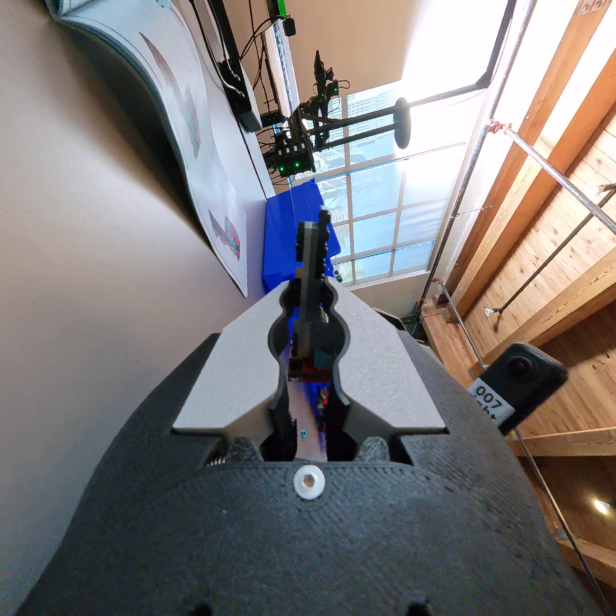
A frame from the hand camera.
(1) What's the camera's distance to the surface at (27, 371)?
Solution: roughly 6.5 centimetres
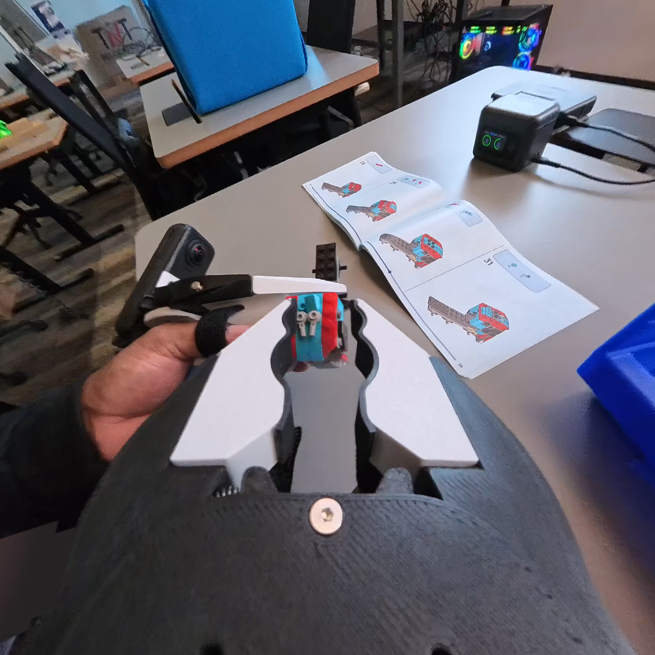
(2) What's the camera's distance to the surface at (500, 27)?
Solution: roughly 169.2 centimetres
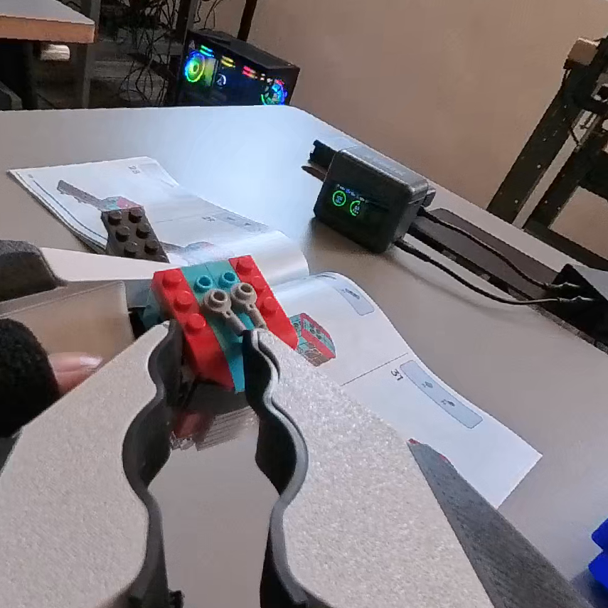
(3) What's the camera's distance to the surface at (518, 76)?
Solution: roughly 264.9 centimetres
